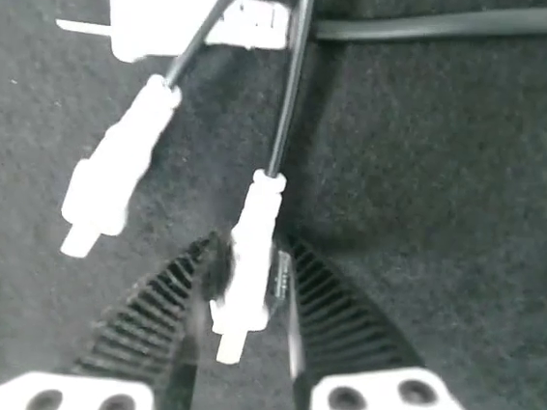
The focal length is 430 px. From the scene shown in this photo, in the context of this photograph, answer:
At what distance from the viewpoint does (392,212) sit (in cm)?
10.6

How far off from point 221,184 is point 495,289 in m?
0.07

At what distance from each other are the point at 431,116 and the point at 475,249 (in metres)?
0.04

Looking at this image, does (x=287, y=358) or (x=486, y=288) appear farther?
(x=287, y=358)

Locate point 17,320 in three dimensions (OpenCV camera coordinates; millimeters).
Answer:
(-86, 39, 150)

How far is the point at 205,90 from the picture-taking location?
4.19 inches

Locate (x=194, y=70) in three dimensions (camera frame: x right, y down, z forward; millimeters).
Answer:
(-19, -33, 105)

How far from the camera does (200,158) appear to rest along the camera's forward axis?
0.11 meters

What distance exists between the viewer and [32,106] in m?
0.12

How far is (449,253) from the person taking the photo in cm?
10.7

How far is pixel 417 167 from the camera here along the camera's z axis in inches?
3.98

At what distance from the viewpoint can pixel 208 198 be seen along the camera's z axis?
0.12 metres

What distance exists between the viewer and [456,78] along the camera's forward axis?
0.304 ft

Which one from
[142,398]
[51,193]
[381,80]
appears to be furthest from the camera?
[51,193]

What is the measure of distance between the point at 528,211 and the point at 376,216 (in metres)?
0.03

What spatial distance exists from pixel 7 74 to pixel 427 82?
4.24 inches

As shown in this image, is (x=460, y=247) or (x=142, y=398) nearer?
(x=142, y=398)

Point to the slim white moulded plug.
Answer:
(249, 216)
